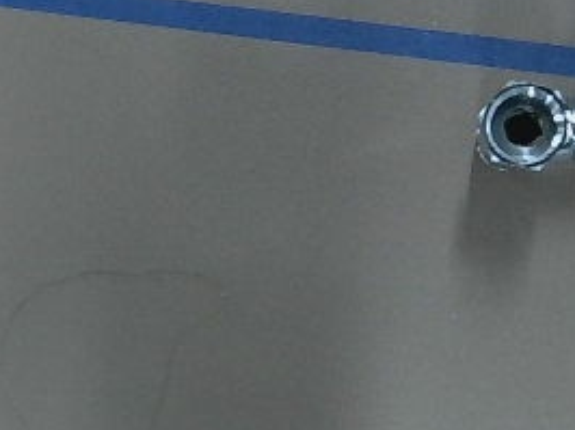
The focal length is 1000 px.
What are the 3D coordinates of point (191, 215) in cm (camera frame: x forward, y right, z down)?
(35.2, -3.4, 0.0)

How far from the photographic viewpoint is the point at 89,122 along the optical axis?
355 millimetres

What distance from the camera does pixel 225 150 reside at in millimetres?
350

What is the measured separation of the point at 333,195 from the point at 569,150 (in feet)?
0.27

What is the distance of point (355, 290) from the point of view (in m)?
0.35

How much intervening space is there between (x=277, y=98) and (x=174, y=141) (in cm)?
3.9

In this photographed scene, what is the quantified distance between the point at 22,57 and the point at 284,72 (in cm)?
9.3

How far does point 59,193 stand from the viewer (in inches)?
14.04

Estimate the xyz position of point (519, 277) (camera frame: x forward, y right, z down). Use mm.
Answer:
(340, 80, 22)

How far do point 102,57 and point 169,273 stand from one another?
8.0 cm

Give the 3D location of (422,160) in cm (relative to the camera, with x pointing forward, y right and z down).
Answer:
(34.3, 4.7, -1.9)

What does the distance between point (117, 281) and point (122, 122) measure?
5.6 cm

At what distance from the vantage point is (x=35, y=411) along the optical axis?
0.36 metres

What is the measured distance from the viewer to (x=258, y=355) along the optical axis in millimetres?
350

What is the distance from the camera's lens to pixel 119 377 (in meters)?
0.35

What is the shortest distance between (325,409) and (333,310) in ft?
0.12

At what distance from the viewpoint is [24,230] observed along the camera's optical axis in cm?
35.8

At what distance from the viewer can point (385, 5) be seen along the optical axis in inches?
13.55
